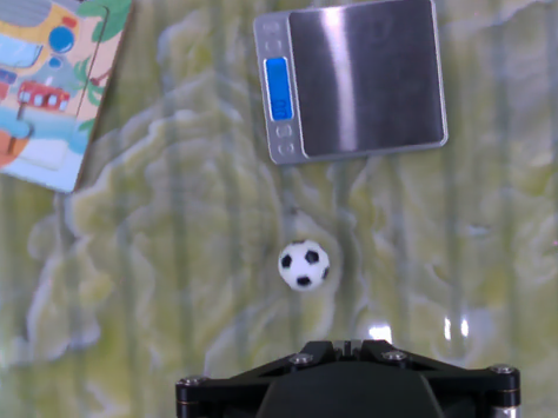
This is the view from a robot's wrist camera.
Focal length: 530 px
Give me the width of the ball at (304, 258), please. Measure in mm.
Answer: 34 millimeters.
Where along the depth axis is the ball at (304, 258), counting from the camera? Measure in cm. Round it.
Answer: 36 centimeters.
